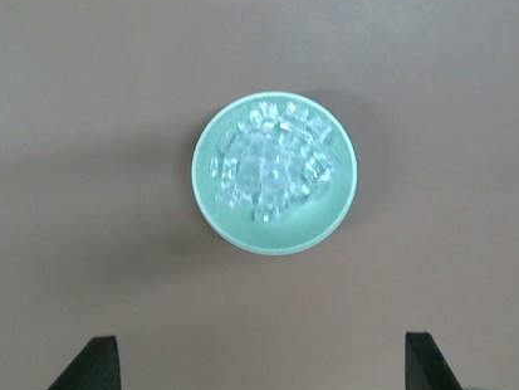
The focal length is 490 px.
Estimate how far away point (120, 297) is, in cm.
46.6
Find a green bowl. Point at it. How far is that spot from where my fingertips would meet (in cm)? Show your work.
Where the fingertips would meet: at (262, 342), depth ≈ 16.4 cm
Green bowl: at (307, 225), depth ≈ 42.4 cm
Forward = object depth - fingertip depth = 42.4 - 16.4 = 26.0 cm
Right of the fingertips ≈ 2.2 cm
Down from the fingertips ≈ -0.7 cm
Total distance = √(forward² + right² + down²) = √(26.0² + 2.2² + (-0.7)²) = 26.1 cm
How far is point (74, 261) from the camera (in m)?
0.46
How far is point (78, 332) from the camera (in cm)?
47.2
